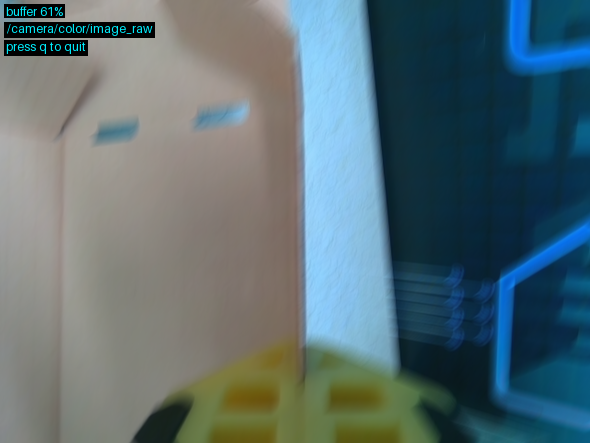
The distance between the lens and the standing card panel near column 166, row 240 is 6.7 in.
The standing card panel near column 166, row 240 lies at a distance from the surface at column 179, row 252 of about 0.3 in.
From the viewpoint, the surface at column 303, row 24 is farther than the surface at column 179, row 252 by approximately 5.2 in.
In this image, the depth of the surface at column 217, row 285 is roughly 6.4 in.
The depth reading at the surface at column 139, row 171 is 6.8 in.
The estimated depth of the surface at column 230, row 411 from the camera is 2.4 in.
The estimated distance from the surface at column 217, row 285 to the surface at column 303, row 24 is 9.5 in.
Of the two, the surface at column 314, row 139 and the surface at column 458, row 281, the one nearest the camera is the surface at column 314, row 139.
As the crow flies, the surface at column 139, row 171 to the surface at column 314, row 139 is 7.3 in.
